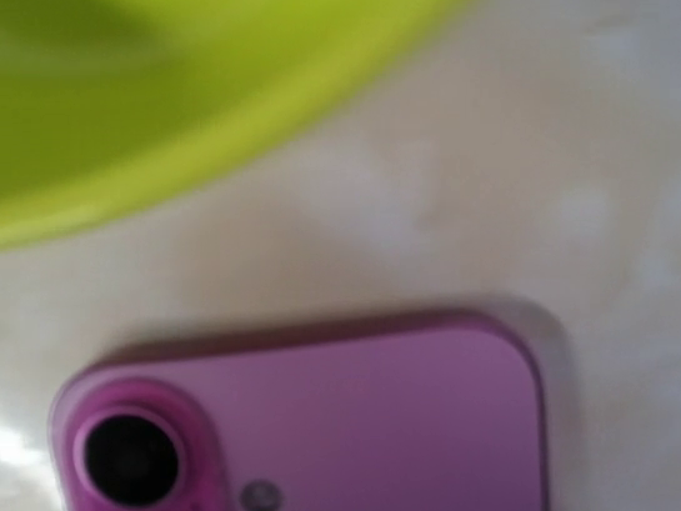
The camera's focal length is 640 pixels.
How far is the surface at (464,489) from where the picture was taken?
From the viewpoint of this photo, the surface at (464,489) is 8.0 cm away.

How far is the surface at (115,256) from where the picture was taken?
From the viewpoint of this photo, the surface at (115,256) is 9.1 cm away.

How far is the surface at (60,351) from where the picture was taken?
From the viewpoint of this photo, the surface at (60,351) is 9.2 cm away.

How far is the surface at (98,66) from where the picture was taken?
From the viewpoint of this photo, the surface at (98,66) is 7.9 cm away.

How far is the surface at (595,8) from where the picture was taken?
From the viewpoint of this photo, the surface at (595,8) is 8.8 cm away.

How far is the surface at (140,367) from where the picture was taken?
From the viewpoint of this photo, the surface at (140,367) is 7.9 cm away.

